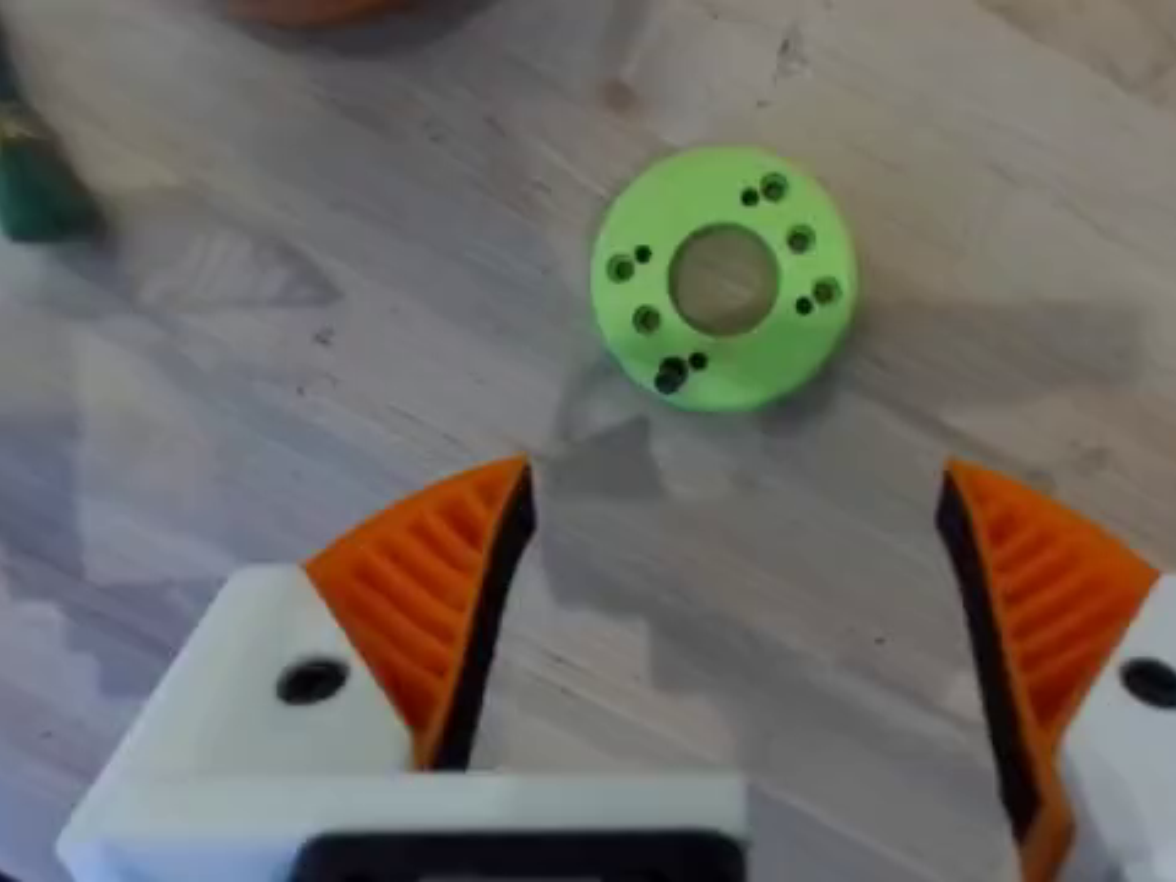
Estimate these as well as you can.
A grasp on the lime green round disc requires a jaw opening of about 0.087m.
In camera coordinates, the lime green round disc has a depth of 0.292m.
